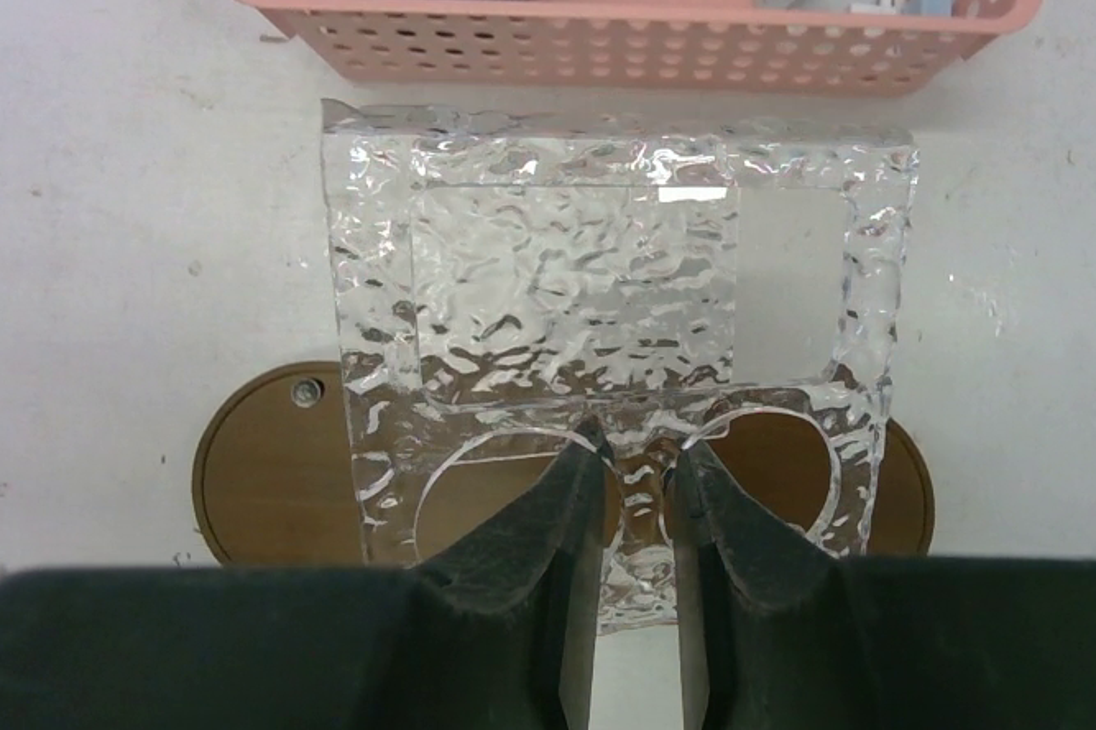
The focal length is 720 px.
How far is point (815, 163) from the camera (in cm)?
12.4
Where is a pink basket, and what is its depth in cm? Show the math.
Position in the image: (577, 36)
Opposite edges: (281, 31), (1014, 31)
Size in the image = 1014 - 281 = 733 px
Physical size ≈ 27.6 cm
Depth = focal length × physical size / size in the image = 720 × 27.6 / 733 = 27.1 cm
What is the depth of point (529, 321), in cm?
12.6
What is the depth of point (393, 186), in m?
0.113
